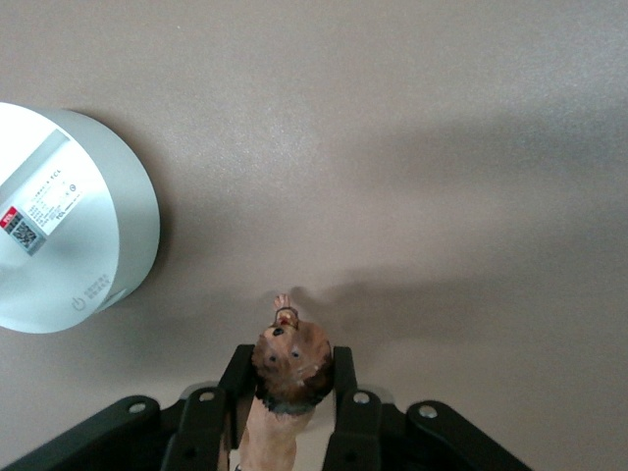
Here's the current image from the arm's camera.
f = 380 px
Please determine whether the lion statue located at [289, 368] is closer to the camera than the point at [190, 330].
yes
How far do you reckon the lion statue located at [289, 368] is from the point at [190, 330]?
approximately 4.6 in
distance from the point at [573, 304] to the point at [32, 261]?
approximately 10.9 in
